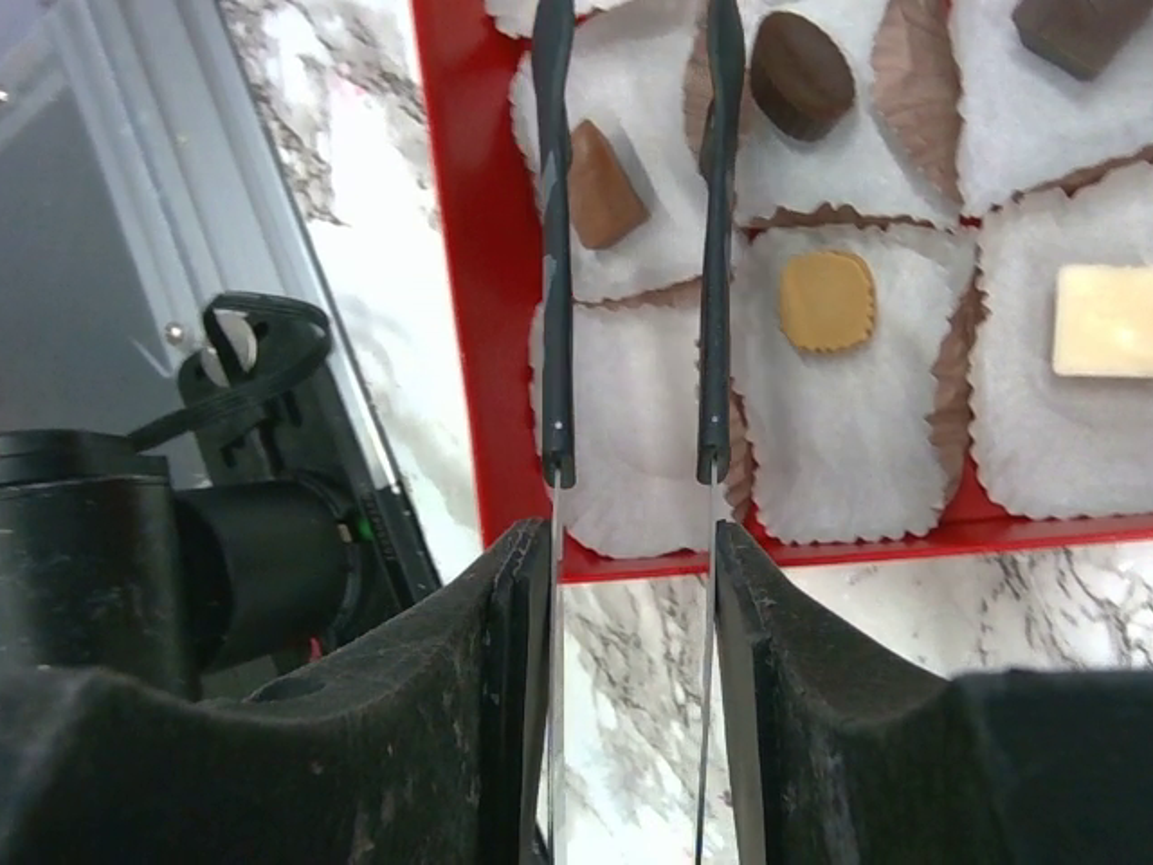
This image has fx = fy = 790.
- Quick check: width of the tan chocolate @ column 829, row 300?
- Approximately 2.5 cm
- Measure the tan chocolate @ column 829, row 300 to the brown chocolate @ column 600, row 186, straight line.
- Approximately 7.9 cm
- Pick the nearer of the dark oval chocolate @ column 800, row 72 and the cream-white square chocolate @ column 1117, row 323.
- The cream-white square chocolate
